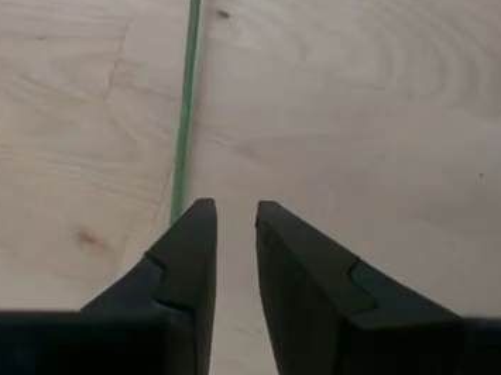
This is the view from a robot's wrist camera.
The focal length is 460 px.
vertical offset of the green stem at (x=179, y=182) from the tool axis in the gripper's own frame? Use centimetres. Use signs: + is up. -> -4.2
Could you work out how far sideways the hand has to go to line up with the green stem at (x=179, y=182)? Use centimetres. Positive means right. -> -1.8
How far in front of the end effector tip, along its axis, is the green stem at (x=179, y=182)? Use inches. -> 4.0
